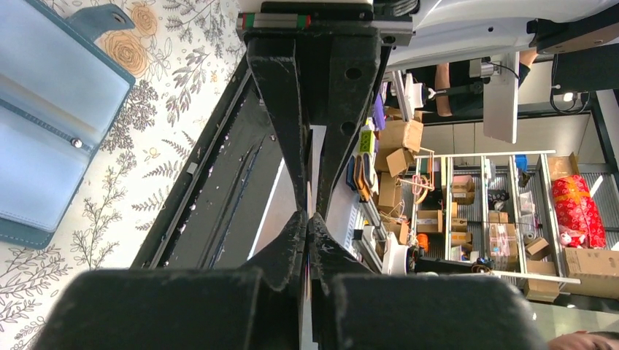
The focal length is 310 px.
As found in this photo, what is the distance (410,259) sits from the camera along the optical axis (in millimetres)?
1071

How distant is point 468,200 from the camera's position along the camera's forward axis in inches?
149.69

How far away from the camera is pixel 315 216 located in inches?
5.27

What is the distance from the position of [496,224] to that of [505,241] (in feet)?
0.677

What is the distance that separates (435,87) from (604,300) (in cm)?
329.8

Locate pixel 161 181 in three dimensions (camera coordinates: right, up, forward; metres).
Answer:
(-0.149, -0.004, 0.311)

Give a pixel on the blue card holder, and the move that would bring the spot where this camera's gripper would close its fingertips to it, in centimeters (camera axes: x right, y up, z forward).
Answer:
(51,124), offset (-18.2, 5.7, 7.0)

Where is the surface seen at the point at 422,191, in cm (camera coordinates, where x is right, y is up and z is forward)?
(134.1, -15.7, 377.6)

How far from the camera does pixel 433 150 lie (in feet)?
15.630

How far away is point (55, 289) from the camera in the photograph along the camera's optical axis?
8.99 inches

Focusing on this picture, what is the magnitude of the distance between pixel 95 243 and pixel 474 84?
1154 mm

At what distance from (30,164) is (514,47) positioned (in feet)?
1.604

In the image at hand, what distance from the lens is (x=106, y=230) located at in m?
0.261

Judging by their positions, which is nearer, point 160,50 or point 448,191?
point 160,50

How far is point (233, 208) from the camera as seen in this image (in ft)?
1.320

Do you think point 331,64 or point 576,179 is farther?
point 576,179

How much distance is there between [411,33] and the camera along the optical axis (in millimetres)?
138

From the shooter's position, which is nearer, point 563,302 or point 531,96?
point 563,302
